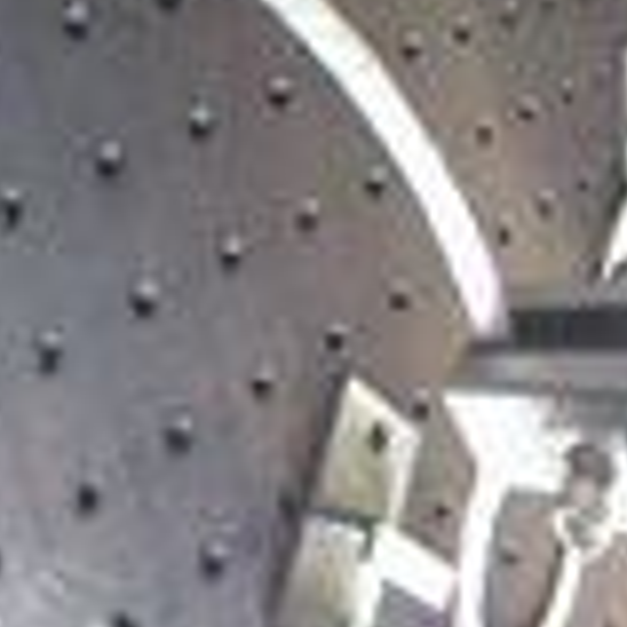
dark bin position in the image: Not in this picture
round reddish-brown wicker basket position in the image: Not found
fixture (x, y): (345, 599)
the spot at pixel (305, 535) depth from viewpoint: 8.2 in
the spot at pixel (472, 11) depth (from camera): 10.2 in
